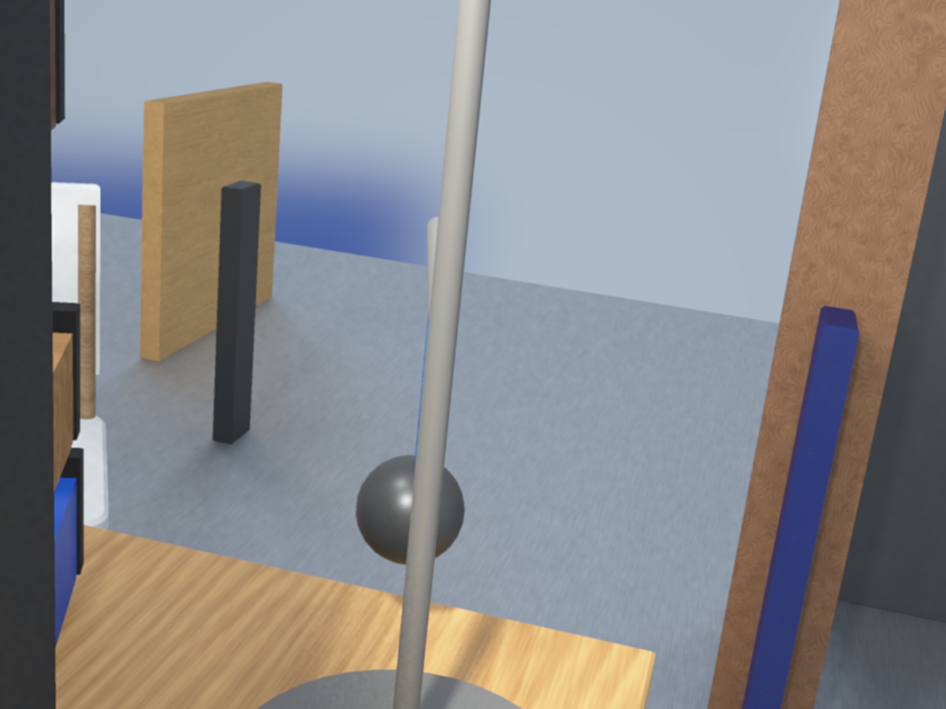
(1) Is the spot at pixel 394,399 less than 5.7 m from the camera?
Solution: yes
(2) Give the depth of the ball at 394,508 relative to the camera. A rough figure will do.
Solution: about 0.6 m
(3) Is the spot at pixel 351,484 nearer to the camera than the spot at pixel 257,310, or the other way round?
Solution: the spot at pixel 351,484
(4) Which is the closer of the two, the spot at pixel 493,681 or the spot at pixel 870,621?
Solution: the spot at pixel 493,681
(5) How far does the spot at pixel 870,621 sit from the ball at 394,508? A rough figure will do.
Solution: about 2.2 m
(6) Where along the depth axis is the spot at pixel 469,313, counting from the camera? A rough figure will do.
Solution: about 4.5 m
